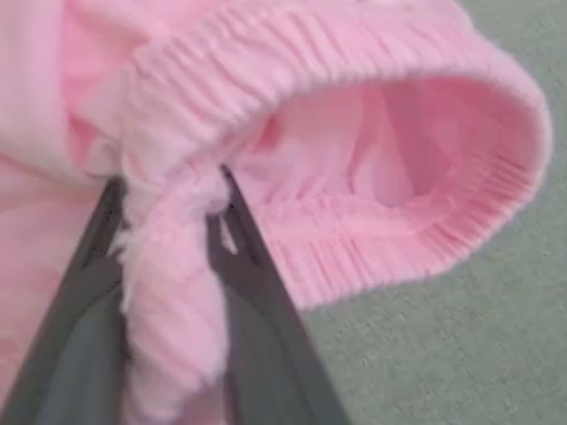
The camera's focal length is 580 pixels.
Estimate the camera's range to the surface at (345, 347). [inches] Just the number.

9.3

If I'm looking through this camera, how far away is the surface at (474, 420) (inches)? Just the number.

9.6

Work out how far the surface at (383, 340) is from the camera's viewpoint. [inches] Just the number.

9.6

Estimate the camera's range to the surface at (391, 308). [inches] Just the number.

9.8

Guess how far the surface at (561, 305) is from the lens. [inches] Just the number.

10.9

